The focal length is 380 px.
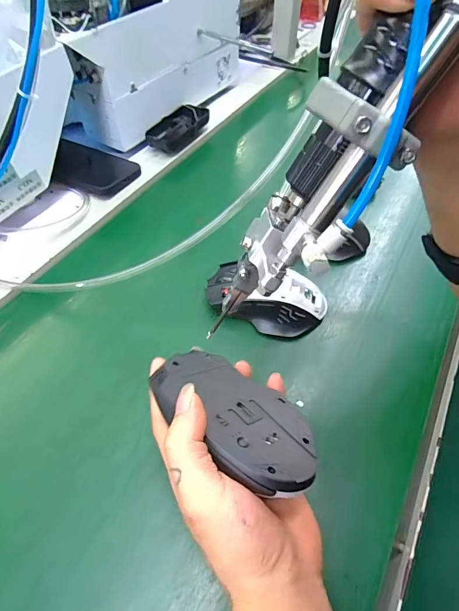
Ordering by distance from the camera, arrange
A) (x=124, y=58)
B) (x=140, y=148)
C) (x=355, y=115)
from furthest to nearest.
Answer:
(x=140, y=148) → (x=124, y=58) → (x=355, y=115)

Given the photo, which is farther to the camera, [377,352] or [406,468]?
[377,352]

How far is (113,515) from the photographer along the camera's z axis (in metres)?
0.274

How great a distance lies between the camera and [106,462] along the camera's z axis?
298mm

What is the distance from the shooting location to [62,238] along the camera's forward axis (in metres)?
0.442

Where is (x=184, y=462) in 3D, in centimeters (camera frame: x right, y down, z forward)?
(-2.2, 7.8, 18.6)

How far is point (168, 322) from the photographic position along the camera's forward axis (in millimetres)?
380

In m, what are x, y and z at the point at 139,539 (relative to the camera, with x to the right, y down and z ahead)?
(-0.063, 0.163, 0.263)

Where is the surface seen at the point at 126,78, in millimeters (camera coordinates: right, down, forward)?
(-132, -290, 480)

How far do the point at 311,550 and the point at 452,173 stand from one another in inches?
8.17

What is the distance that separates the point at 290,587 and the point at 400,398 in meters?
0.198

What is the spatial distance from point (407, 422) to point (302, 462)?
0.506 ft

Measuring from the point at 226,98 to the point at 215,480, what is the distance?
67.4 centimetres

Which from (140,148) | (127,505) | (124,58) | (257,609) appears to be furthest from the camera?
(140,148)

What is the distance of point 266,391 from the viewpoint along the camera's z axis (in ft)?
0.845

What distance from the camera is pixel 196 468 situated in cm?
18.5

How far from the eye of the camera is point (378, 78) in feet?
0.470

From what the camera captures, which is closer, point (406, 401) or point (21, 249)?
point (406, 401)

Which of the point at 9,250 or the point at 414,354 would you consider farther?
the point at 9,250

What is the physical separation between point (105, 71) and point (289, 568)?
0.521m

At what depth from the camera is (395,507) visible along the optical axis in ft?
0.913

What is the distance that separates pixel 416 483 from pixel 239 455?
174mm

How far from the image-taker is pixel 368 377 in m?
0.344
